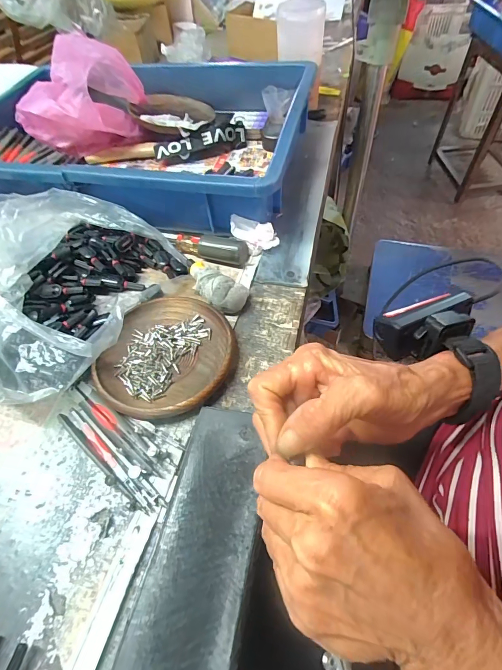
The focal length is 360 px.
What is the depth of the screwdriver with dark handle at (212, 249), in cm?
36.9
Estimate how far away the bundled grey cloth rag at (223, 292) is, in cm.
33.7
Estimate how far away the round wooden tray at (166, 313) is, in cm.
30.0
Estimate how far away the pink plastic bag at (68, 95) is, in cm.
47.8
